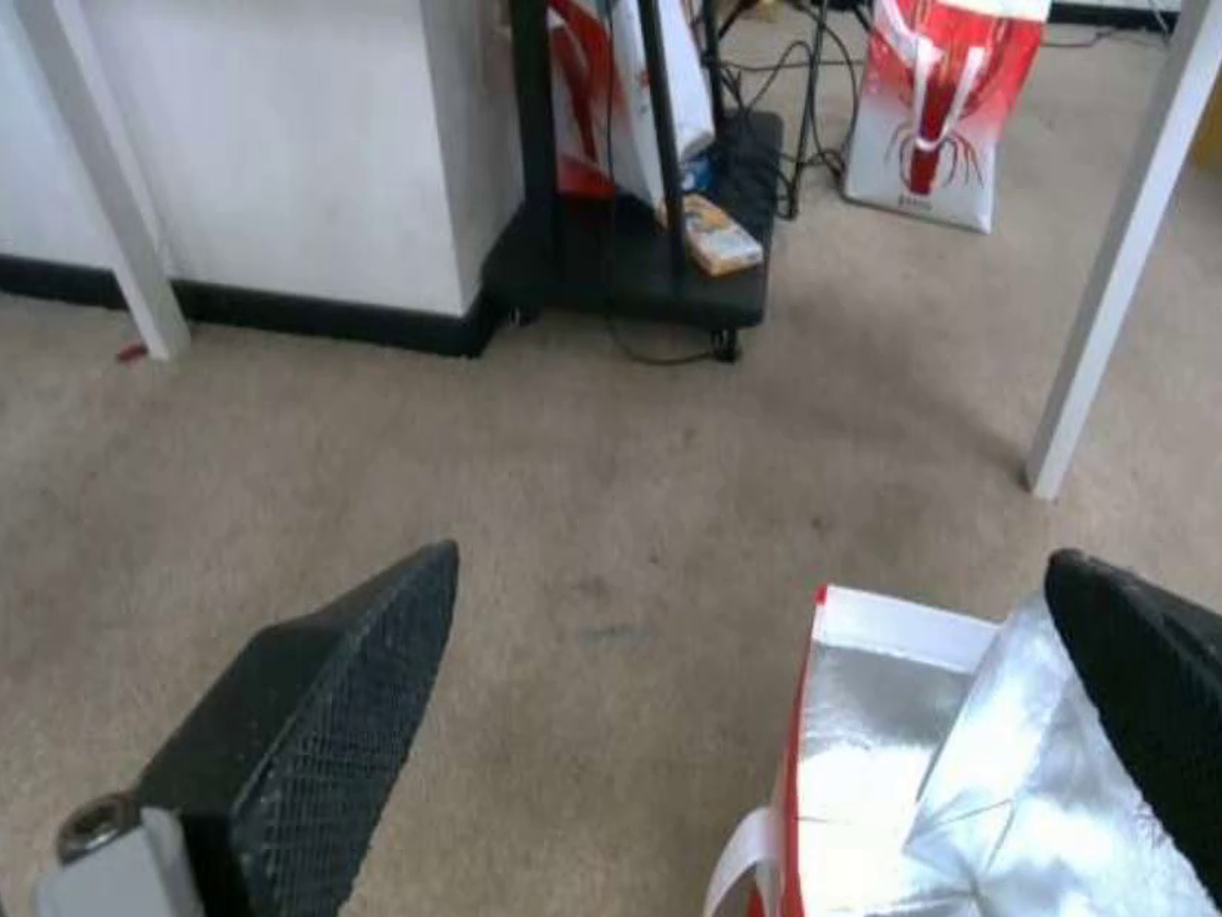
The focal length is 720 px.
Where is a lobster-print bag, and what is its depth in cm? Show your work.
Pixel: (948, 64)
Edge pixels: (864, 80), (1009, 114)
Span in pixels = √((1009 − 864)² + (114 − 80)²) = 149 px
Physical span ≈ 25.7 cm
Distance = focal length × physical span ÷ span in pixels = 720 × 25.7 ÷ 149 = 124.2 cm
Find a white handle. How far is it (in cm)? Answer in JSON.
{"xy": [752, 845], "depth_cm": 33.1}
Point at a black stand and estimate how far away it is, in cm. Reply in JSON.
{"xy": [594, 255], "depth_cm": 106.2}
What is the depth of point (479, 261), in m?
1.02
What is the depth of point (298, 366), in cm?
98.7
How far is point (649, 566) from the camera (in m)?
0.79
